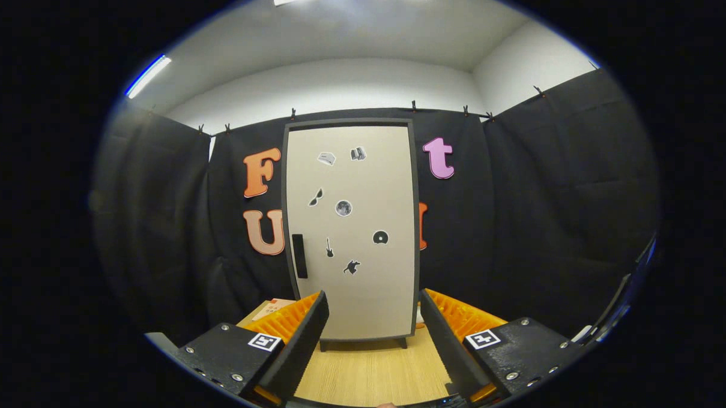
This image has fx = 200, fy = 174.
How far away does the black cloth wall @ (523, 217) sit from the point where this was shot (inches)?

32.4

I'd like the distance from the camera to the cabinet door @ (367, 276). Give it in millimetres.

420

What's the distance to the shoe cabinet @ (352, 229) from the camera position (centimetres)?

42.4

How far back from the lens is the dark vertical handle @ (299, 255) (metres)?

0.428

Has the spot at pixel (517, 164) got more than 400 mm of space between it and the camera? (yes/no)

Yes

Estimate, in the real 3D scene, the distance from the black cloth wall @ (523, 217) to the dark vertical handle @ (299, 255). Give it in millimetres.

1116

